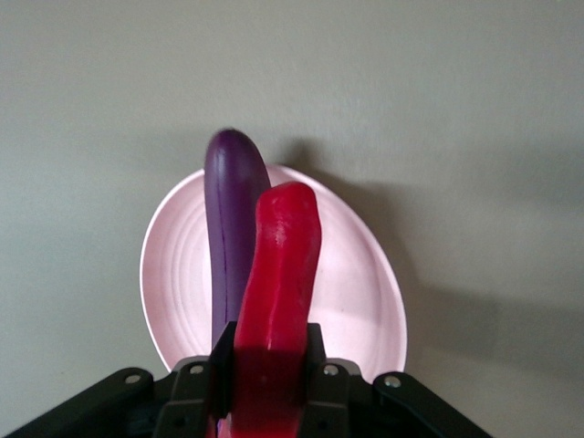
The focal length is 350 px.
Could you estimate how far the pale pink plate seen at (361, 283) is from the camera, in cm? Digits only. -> 21.3
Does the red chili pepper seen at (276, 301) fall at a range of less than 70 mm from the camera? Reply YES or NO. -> NO
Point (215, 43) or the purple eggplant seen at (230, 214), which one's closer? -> purple eggplant seen at (230, 214)
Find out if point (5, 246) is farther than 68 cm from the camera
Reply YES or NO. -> NO
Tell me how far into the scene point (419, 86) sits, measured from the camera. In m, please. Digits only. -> 0.192
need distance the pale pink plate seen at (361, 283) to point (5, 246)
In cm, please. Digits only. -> 41.2
